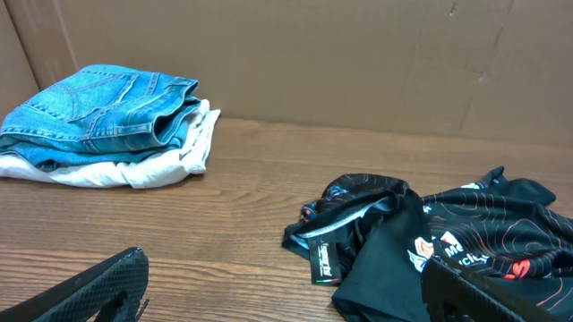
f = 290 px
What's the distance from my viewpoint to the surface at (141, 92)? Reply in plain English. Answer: Its depth is about 471 mm.
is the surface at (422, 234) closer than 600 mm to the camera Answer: yes
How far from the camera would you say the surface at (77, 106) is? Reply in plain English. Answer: It's roughly 428 mm from the lens.
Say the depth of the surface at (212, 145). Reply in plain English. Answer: Its depth is about 509 mm.
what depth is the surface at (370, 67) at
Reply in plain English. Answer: Approximately 557 mm.
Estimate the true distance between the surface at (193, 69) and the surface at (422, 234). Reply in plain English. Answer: The distance is about 498 mm.
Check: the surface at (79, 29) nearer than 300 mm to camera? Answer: no
